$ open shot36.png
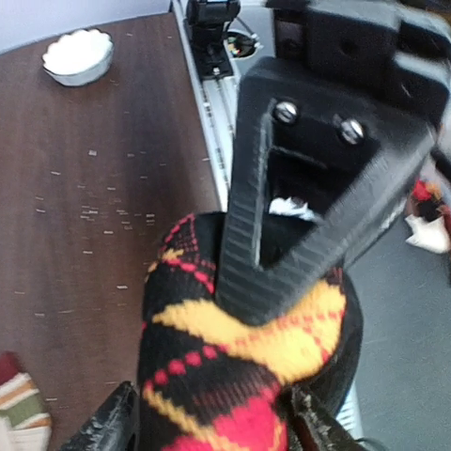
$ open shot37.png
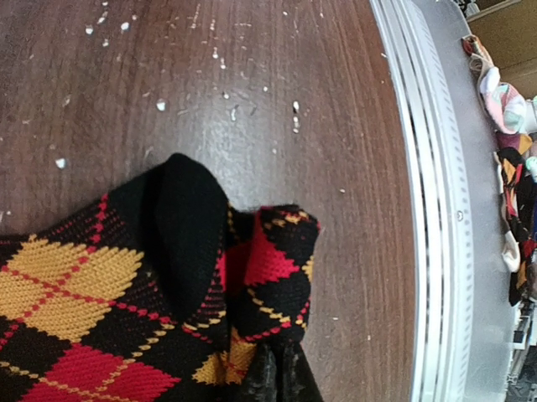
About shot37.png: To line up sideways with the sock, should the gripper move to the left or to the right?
left

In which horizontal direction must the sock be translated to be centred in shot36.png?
right

